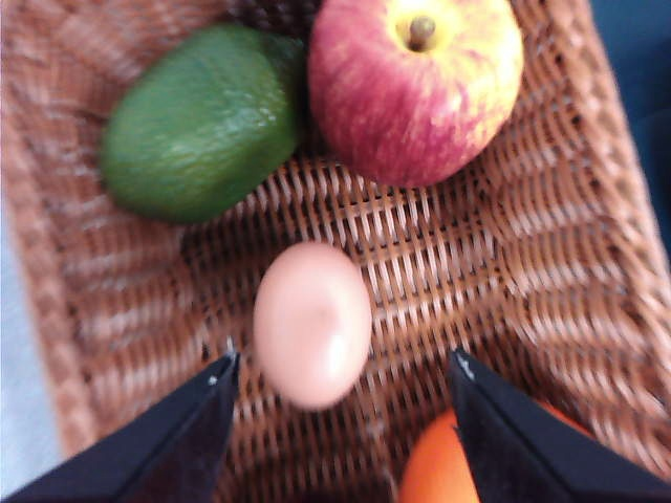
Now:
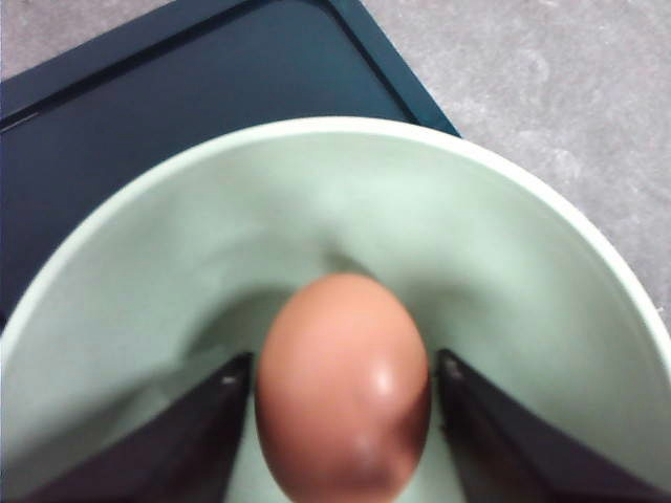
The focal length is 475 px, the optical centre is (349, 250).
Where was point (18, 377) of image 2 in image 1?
out of view
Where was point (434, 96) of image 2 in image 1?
out of view
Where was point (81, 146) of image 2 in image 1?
out of view
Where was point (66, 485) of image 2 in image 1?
on the gripper
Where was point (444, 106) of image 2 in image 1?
out of view
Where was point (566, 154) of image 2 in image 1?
out of view
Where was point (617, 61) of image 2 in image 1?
out of view
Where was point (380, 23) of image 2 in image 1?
out of view
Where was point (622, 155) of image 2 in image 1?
out of view
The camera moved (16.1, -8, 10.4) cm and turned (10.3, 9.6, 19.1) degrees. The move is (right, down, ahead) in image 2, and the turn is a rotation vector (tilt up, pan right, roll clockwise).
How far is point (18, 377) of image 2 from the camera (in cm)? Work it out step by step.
Same point in image 1: out of view, so can't triangulate
Estimated depth: about 8.7 cm
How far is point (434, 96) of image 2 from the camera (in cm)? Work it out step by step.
Same point in image 1: out of view, so can't triangulate
Estimated depth: about 17.8 cm
